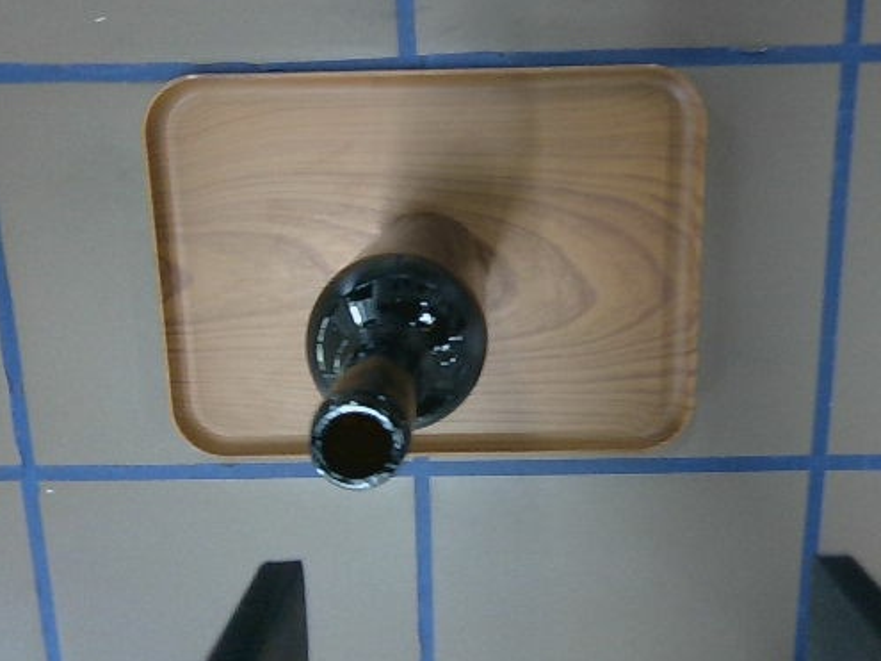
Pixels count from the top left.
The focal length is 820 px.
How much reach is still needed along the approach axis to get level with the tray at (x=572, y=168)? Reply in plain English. The forward distance from the fingertips along the gripper's axis to the tray is 31.4 centimeters.
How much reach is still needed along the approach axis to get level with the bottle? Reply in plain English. The forward distance from the fingertips along the gripper's axis to the bottle is 14.8 centimeters.
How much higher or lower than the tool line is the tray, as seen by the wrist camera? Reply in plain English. According to the wrist camera, the tray sits relative to the claw's center line at 8.9 centimeters up.
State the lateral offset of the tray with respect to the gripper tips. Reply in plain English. The lateral move that lines the hand up with the tray is 3.5 centimeters right.
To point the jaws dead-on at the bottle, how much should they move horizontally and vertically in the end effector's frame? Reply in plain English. To center the bottle on the tool axis, the gripper moves 4.6 centimeters left and 2.6 centimeters up.
